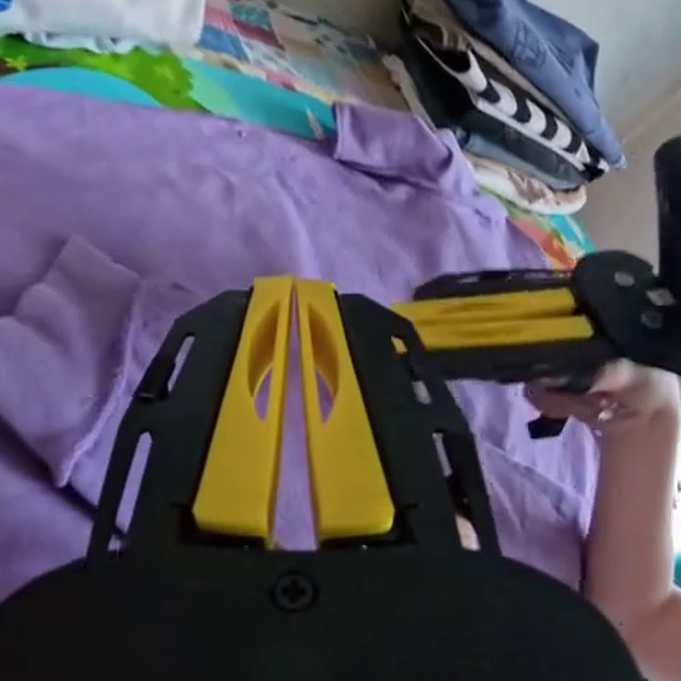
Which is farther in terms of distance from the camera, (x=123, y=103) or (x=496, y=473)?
(x=496, y=473)

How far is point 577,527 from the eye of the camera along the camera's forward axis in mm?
383

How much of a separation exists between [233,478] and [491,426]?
1.133ft

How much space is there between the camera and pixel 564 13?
0.799m

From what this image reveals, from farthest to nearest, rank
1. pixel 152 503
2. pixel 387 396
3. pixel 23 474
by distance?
pixel 23 474 > pixel 387 396 > pixel 152 503

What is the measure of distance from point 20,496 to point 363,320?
0.181 meters

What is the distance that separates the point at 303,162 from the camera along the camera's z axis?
14.75 inches

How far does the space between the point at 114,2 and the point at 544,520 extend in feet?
2.058

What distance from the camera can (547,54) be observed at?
487mm

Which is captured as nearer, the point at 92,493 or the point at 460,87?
the point at 92,493

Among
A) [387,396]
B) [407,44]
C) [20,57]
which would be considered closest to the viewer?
[387,396]

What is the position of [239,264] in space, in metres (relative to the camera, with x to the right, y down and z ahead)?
(-0.074, -0.054, 0.283)

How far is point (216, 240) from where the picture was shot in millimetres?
279

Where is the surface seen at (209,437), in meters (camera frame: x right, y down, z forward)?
(-0.025, 0.020, 0.077)

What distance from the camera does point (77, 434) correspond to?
0.565ft

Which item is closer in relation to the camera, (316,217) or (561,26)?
(316,217)

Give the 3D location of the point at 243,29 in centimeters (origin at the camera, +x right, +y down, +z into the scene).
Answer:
(-14.9, -48.6, 49.9)

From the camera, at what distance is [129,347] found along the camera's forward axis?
0.679 feet

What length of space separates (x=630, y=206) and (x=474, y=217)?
1745 millimetres

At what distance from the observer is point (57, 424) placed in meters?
0.168

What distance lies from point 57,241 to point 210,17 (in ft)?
1.636

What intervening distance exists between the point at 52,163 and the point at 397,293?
12.01 inches

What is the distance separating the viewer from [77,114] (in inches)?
9.21
